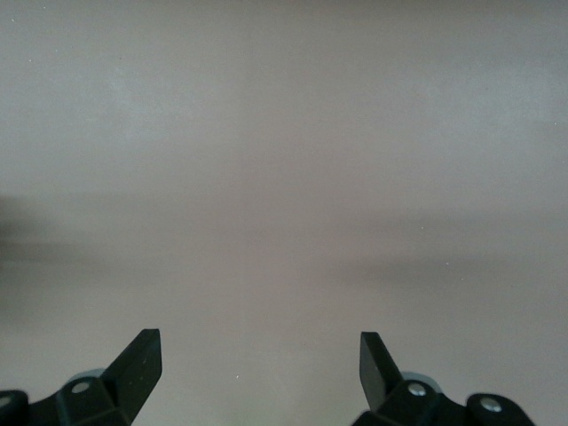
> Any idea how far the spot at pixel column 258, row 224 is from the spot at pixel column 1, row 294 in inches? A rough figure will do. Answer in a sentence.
My estimate is 18 in.
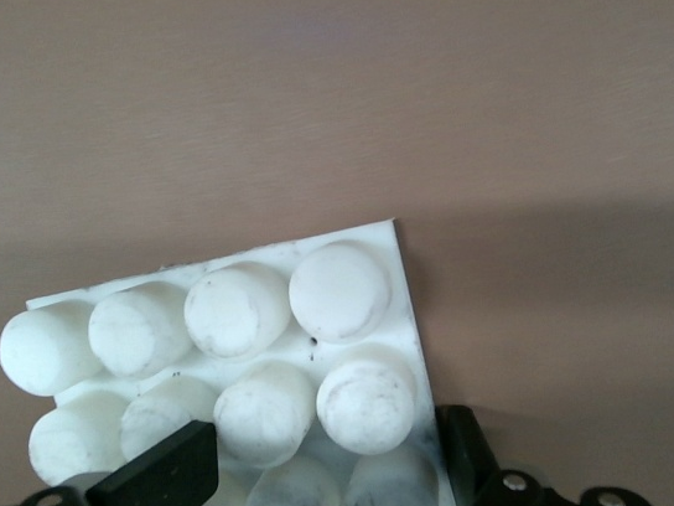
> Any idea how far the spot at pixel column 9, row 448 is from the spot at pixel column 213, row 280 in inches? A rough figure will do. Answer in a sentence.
My estimate is 4 in.
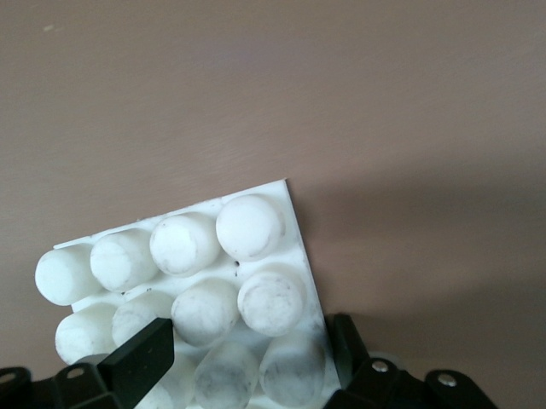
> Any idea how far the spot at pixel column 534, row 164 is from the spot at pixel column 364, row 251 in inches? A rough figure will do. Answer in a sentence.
My estimate is 3 in.
